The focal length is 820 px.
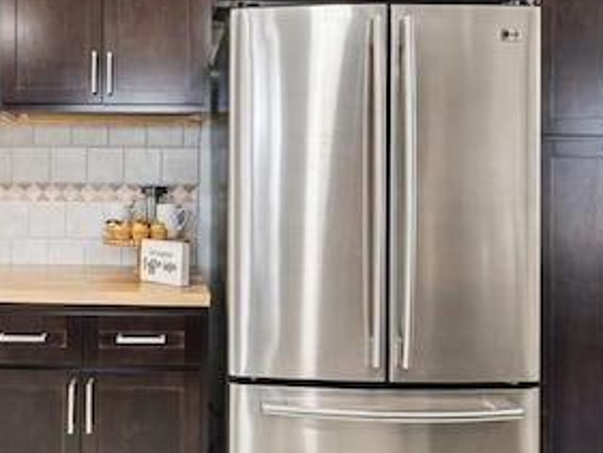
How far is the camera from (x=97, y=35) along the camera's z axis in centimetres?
284

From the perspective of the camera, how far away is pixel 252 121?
2339mm

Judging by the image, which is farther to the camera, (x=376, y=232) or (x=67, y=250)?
(x=67, y=250)

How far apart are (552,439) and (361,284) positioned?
34.6 inches

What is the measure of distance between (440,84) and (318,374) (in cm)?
88

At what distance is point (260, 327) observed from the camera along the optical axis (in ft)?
7.78

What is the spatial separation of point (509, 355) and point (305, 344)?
0.58 metres

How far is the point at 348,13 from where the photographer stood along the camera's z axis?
2.32m

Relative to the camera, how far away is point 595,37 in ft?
9.00

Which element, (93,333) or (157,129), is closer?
(93,333)

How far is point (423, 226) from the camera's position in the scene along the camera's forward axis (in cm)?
239

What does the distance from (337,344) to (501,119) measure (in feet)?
2.56

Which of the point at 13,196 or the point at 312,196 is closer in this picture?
the point at 312,196

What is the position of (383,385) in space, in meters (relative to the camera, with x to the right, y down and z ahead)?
(0.22, 0.45, 2.42)

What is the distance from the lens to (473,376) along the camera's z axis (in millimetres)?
2463

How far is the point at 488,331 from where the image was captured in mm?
2459

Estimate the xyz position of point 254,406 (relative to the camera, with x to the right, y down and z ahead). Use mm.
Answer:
(-140, 514, 2387)

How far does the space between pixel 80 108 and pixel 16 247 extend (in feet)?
2.42

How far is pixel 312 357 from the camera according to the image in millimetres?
2386

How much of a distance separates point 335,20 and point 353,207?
522mm

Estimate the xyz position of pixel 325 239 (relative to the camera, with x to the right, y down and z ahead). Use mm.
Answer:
(59, 35, 2354)
